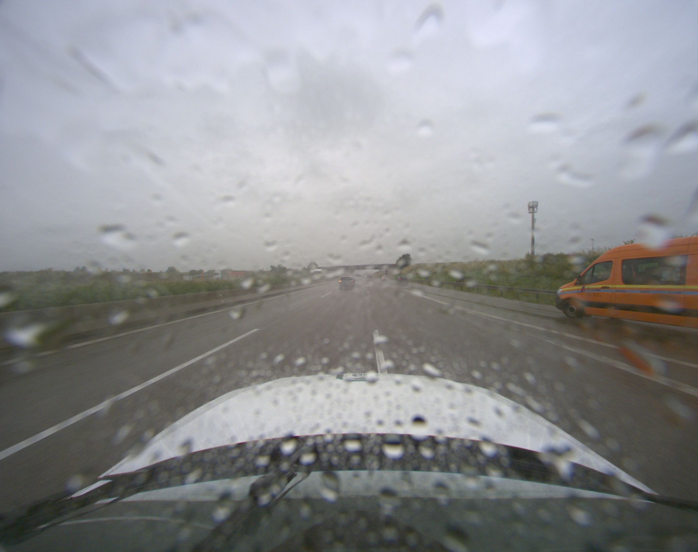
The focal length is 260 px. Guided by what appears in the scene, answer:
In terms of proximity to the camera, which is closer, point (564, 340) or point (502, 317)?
point (564, 340)

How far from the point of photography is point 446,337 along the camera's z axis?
632 centimetres

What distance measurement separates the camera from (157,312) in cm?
1003

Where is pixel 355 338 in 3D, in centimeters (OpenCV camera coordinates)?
(4, 152, 628)

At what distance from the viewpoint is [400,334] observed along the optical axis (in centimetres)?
671

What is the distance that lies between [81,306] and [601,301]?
15.9 meters

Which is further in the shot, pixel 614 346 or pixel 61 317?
pixel 61 317

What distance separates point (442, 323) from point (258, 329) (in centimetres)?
552

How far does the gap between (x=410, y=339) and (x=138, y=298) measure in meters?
9.86

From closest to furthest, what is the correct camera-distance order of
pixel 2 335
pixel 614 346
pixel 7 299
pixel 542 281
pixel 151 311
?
pixel 614 346
pixel 2 335
pixel 7 299
pixel 151 311
pixel 542 281

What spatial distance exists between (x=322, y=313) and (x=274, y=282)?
1480cm

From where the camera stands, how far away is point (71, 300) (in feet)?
24.7

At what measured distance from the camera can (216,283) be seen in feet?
50.1

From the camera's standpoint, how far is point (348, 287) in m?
27.0

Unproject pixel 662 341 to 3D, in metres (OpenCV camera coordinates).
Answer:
(6.87, 1.48, 5.81)

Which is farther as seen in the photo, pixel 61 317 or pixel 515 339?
pixel 61 317

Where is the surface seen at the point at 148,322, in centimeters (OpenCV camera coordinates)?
(-738, 171, 937)

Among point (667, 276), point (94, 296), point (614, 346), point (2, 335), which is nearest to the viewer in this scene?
point (614, 346)

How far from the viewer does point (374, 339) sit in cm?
613

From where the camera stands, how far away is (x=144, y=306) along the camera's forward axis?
9644 mm

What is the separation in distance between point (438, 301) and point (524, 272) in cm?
1581

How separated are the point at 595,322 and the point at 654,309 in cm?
154

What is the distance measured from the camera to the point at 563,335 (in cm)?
631
